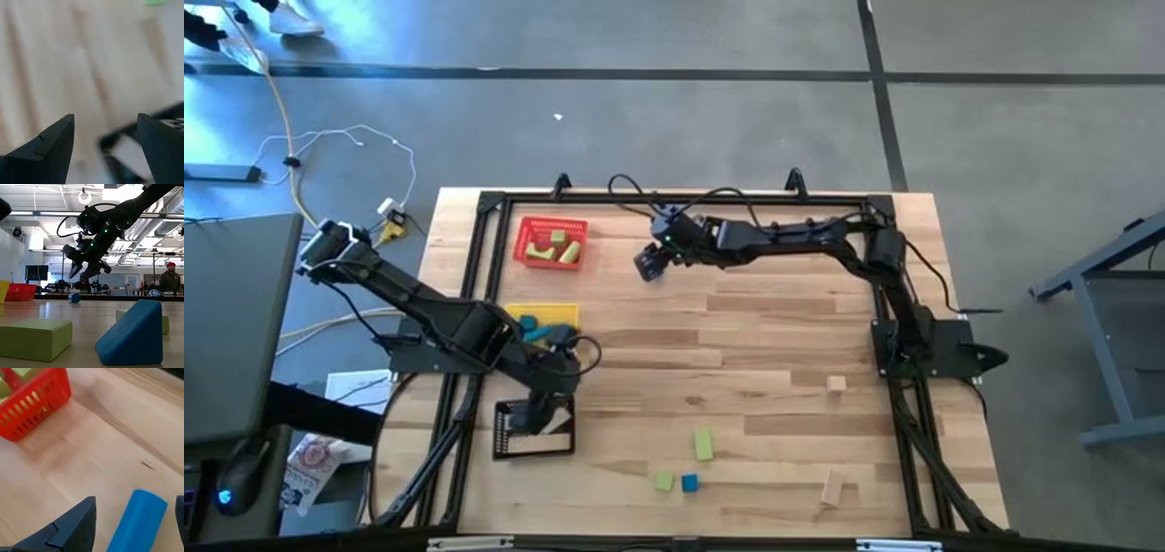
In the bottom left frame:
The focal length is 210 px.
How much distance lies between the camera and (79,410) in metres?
0.257

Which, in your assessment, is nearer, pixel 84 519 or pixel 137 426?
pixel 84 519

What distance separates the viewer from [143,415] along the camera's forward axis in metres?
0.229

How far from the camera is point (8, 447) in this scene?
0.261m

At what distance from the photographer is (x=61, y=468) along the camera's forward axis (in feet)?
0.746

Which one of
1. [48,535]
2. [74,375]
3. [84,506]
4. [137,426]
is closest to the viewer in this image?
[48,535]

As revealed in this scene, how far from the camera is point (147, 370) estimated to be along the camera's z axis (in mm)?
256

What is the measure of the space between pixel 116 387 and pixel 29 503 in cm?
16.7

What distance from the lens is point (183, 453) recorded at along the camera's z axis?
196 mm

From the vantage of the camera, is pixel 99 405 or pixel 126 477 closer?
pixel 126 477

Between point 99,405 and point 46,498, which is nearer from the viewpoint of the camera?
point 46,498

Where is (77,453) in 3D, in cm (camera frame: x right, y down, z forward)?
(-1.4, -0.7, 23.0)

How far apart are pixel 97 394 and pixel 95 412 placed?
0.027m

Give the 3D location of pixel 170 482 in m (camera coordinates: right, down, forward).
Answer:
(0.074, 0.021, 0.188)

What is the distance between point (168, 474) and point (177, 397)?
94 millimetres

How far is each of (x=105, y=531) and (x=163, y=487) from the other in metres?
0.067

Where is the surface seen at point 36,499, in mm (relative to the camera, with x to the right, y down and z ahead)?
(-56, 41, 220)

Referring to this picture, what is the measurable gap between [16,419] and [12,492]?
7.7 cm

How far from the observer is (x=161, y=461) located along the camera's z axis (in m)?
0.199

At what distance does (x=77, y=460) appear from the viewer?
0.746 feet

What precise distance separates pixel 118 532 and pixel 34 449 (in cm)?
14.3

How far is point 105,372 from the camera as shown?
0.274 m

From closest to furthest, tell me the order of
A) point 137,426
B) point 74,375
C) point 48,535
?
point 48,535 → point 137,426 → point 74,375
